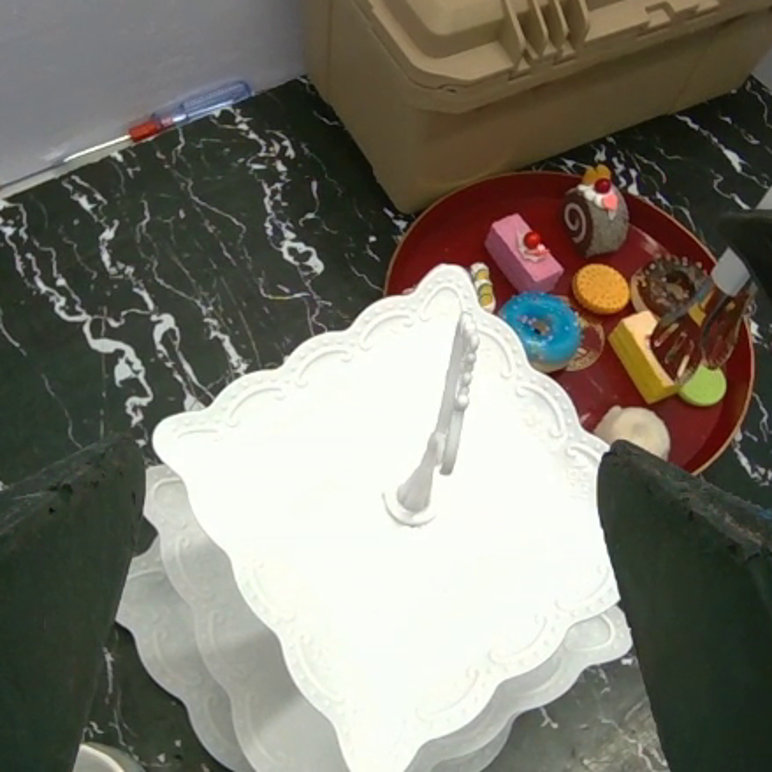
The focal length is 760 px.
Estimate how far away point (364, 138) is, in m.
0.661
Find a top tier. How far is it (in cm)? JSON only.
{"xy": [417, 612], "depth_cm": 26.6}
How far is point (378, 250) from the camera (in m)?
0.651
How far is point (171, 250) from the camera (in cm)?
63.0
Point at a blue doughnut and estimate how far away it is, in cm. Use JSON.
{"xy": [535, 313], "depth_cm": 60.2}
